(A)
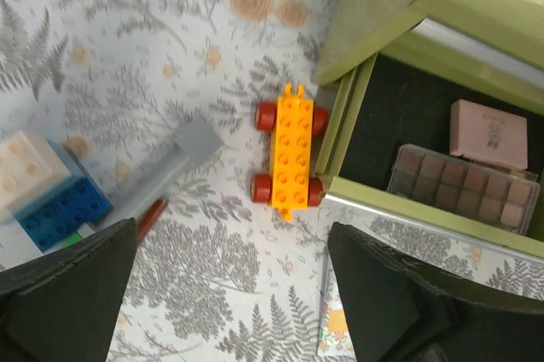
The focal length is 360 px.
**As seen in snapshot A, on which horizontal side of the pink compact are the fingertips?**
left

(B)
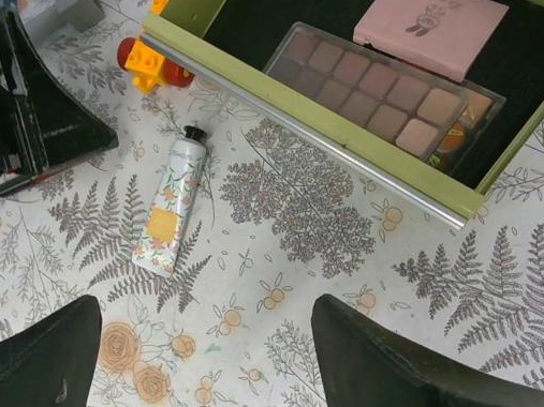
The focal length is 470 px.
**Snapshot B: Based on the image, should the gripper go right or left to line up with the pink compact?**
right

